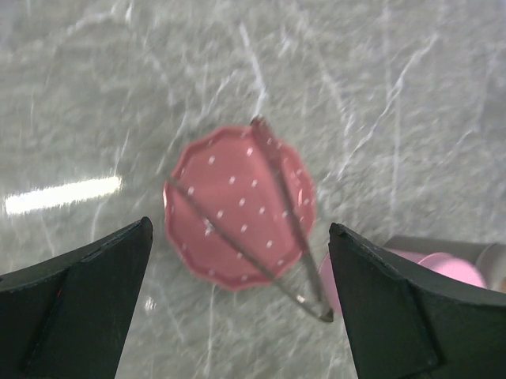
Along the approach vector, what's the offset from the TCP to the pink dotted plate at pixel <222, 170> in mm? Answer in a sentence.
In the pointing direction, the distance still to close between the jaws and the pink dotted plate at pixel <222, 170> is 178mm.
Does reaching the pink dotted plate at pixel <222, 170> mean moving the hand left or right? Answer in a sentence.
Relative to my fingers, the pink dotted plate at pixel <222, 170> is on my left.
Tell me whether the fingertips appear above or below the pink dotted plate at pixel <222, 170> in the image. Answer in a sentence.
In the image, the fingertips are below the pink dotted plate at pixel <222, 170>.
